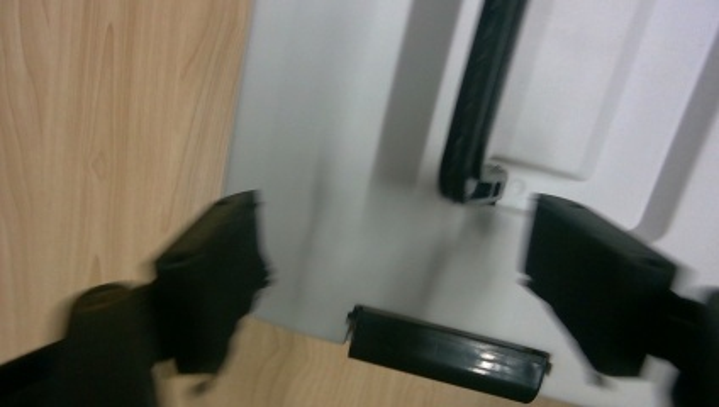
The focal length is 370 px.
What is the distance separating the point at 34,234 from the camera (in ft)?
0.980

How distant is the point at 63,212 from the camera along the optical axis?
29.2cm

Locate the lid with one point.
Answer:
(339,128)

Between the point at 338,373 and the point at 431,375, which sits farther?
the point at 338,373

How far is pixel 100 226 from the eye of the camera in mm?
292

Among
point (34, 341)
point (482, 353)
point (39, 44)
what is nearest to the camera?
point (482, 353)

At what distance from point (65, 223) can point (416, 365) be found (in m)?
0.309

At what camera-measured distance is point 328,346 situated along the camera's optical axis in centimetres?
29.5

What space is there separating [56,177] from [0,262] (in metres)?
0.096

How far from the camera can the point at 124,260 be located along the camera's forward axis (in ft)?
0.974

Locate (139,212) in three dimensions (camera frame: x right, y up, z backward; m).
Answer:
(-0.172, -0.007, -0.287)

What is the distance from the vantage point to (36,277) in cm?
30.7

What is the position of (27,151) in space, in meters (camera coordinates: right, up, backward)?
(-0.258, 0.041, -0.284)

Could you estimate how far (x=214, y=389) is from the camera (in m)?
0.314

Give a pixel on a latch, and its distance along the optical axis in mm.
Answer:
(445, 351), 126 mm

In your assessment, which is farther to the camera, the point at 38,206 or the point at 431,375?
the point at 38,206

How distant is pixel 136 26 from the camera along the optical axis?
0.258 metres

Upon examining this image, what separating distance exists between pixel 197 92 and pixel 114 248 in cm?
14.5

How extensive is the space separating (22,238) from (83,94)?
0.134 metres
